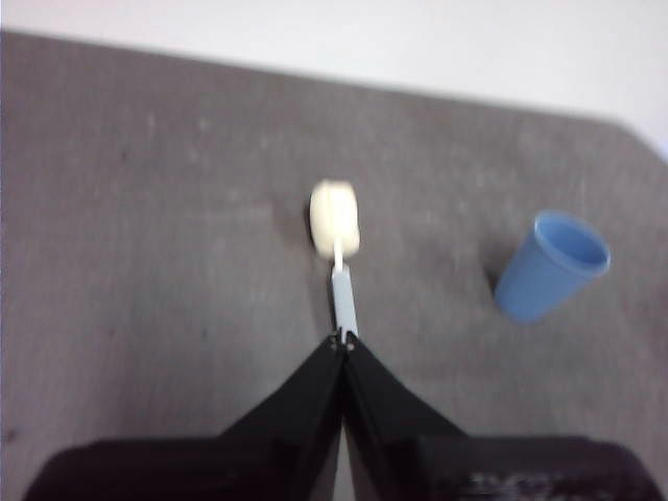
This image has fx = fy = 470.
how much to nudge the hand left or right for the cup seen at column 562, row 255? 22.5 centimeters right
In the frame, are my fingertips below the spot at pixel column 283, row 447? No
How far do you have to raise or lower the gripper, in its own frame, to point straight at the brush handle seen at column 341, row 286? 12.4 centimeters down
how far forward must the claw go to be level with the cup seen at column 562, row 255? Roughly 34.1 centimeters
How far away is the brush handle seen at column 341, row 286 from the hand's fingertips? Roughly 33.3 centimeters
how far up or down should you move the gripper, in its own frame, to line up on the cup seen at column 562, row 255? 10.3 centimeters down
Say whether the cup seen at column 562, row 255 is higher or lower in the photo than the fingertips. Higher
